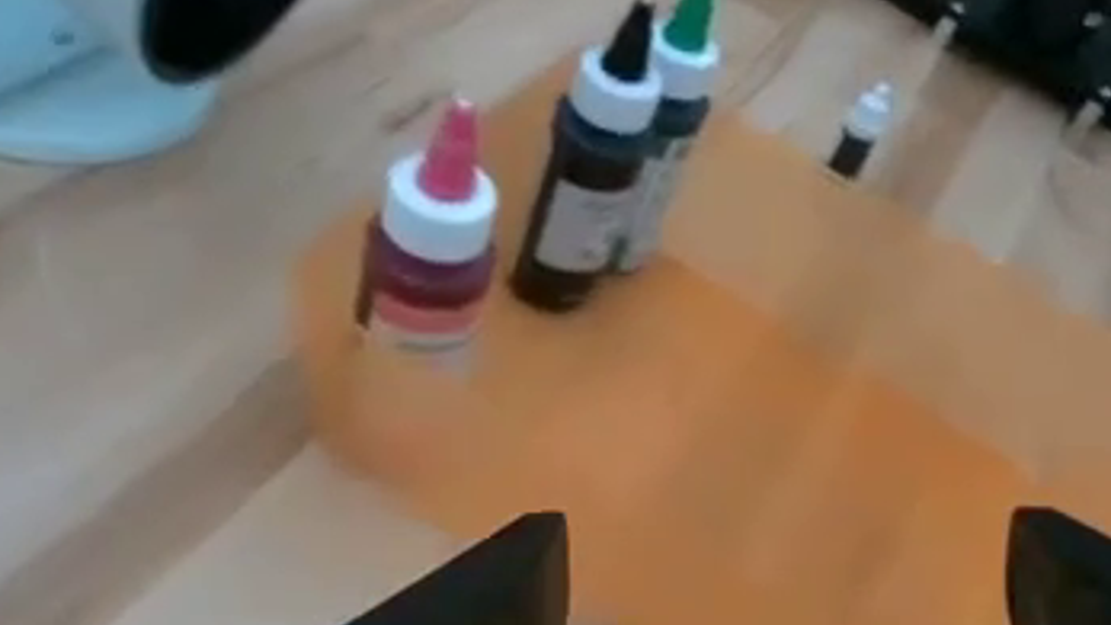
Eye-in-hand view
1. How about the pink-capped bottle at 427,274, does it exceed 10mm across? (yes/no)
Yes
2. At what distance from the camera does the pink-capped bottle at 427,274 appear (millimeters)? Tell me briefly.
Roughly 264mm from the viewpoint.
